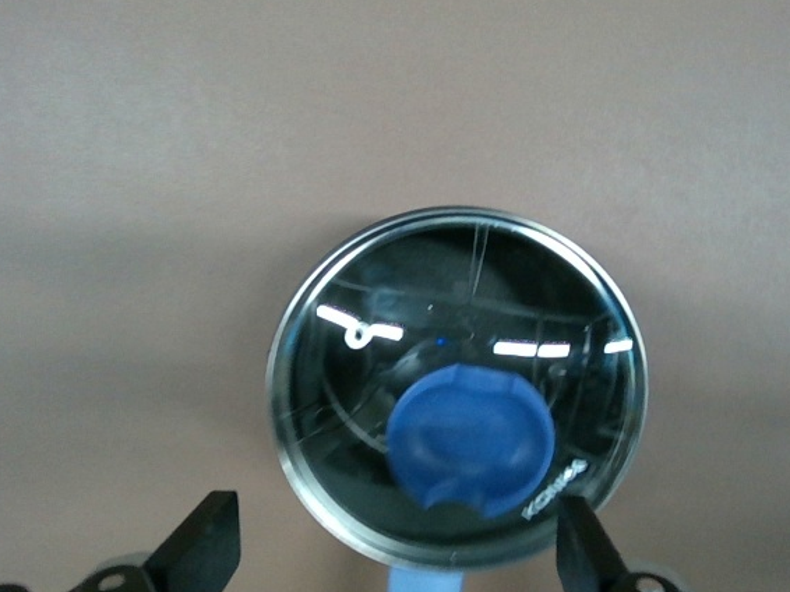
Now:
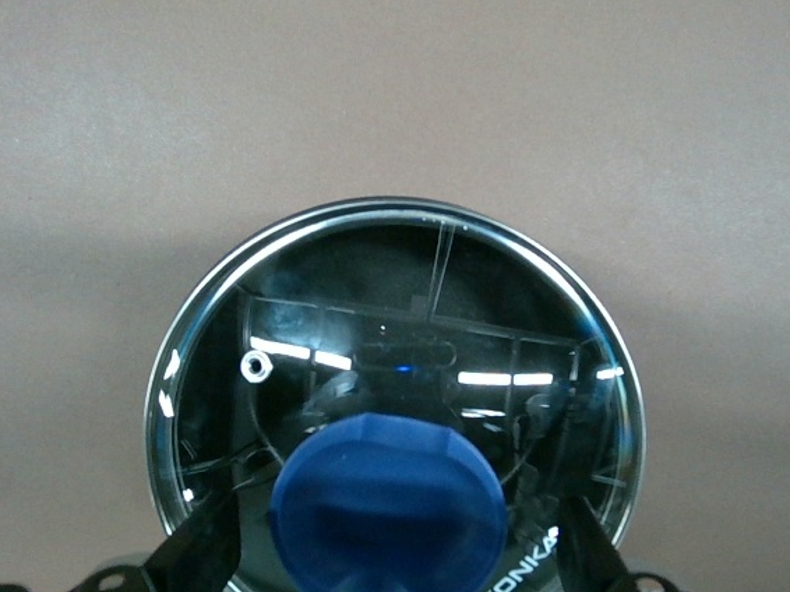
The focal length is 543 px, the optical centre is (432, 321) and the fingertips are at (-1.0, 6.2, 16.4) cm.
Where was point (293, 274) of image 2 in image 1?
[369, 267]
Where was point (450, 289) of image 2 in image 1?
[486, 276]
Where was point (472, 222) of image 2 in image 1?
[516, 225]
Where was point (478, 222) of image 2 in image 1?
[520, 225]
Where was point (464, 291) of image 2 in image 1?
[497, 277]
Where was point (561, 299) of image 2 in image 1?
[584, 284]
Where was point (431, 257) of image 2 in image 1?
[471, 249]
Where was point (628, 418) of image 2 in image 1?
[634, 379]
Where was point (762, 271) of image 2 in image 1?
[740, 260]
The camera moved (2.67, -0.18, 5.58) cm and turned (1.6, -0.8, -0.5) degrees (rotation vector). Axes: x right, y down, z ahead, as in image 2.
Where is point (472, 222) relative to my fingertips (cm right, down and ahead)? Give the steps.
Match in image 1: (516, 225)
Lens distortion: small
Corrected for the turn = (516, 225) rotated by (-1.6, 0.8, 0.5) degrees = (524, 241)
Disparity in x = 524 - 472 = 52 px
Pixels from centre = 524 - 432 = 92 px
Depth = (focal length × move right - pixels from centre × move ahead) / disparity = (543 × 2.67 - 92 × 5.58) / 52 = (1449.81 - 513.36) / 52 = 936.45 / 52 = 18.0 cm
Right of the camera = (x - centre x) × depth / focal length = (472 - 432) × 18.0 / 543 = 1.3 cm
Down from the camera = (y - centre y) × depth / focal length = (222 - 321) × 18.0 / 543 = -3.3 cm
Offset = (right, down, depth) - fingertips = (1.3, -3.3, 18.0) - (-1.0, 6.2, 16.4) = (2.3, -9.5, 1.6) cm
Between the fingers? no
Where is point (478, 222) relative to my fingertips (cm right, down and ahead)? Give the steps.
Match in image 1: (520, 225)
Lens distortion: small
Corrected for the turn = (520, 225) rotated by (-1.6, 0.8, 0.5) degrees = (528, 241)
Disparity in x = 528 - 478 = 50 px
Pixels from centre = 528 - 432 = 96 px
Depth = (focal length × move right - pixels from centre × move ahead) / disparity = (543 × 2.67 - 96 × 5.58) / 50 = (1449.81 - 535.68) / 50 = 914.13 / 50 = 18.3 cm
Right of the camera = (x - centre x) × depth / focal length = (478 - 432) × 18.3 / 543 = 1.6 cm
Down from the camera = (y - centre y) × depth / focal length = (222 - 321) × 18.3 / 543 = -3.3 cm
Offset = (right, down, depth) - fingertips = (1.6, -3.3, 18.3) - (-1.0, 6.2, 16.4) = (2.6, -9.5, 1.9) cm
Between the fingers? no
